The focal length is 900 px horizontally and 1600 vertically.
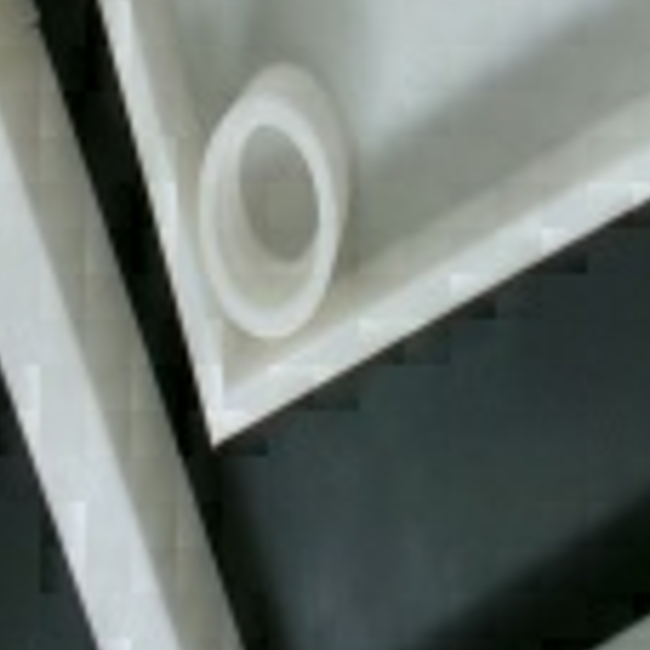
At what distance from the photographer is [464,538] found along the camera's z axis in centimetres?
24.4

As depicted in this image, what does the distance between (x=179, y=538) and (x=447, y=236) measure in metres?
0.09

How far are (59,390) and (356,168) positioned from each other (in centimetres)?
8.1

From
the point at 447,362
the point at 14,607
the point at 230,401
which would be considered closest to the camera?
the point at 230,401

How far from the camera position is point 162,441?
0.25 metres

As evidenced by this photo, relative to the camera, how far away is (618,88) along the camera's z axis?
0.21 metres

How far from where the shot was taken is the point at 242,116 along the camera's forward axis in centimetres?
20.5

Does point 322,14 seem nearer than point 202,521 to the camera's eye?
Yes

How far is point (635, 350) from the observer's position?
22.7cm

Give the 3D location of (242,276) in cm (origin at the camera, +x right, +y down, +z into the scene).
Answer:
(-2.0, -0.7, 21.8)

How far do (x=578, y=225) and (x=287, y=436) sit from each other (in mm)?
88

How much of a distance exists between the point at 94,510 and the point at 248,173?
6.2 centimetres

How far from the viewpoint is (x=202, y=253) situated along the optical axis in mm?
217

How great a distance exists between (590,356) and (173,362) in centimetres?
11.0

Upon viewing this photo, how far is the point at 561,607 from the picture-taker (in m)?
0.24

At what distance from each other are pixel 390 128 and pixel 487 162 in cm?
2.5

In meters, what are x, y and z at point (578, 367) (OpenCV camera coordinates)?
(0.065, 0.006, 0.230)

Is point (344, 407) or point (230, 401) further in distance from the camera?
point (344, 407)

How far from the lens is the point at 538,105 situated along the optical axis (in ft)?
0.72

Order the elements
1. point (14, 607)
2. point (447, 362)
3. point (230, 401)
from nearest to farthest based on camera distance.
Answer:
point (230, 401) → point (447, 362) → point (14, 607)

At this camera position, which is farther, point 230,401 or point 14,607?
point 14,607

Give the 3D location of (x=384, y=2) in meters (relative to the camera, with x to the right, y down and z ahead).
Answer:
(0.015, -0.045, 0.221)

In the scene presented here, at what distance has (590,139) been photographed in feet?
0.70
